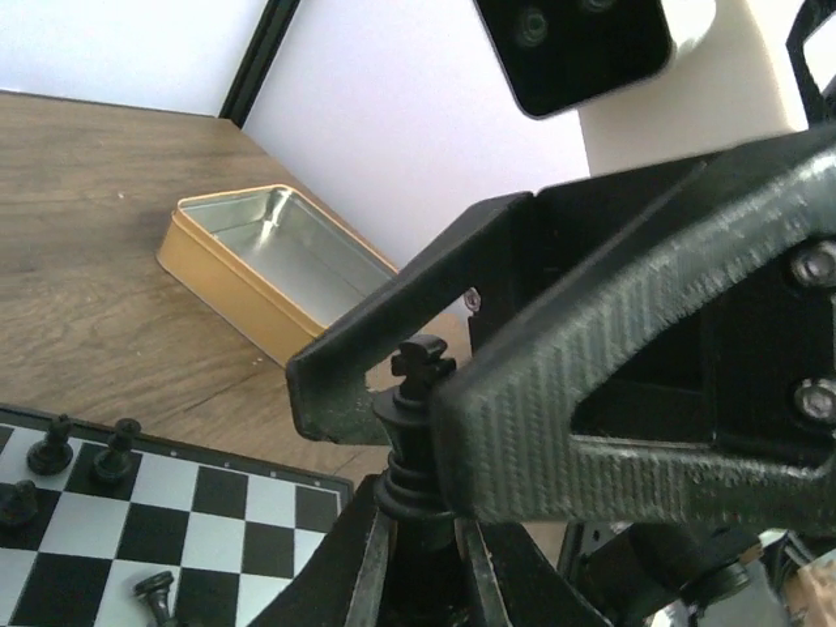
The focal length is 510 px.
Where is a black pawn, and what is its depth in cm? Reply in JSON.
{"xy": [50, 456], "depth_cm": 25.5}
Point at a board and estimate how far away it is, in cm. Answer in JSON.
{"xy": [233, 523], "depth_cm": 29.5}
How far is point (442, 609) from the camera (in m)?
0.07
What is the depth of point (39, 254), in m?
0.38
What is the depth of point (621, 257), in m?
0.07
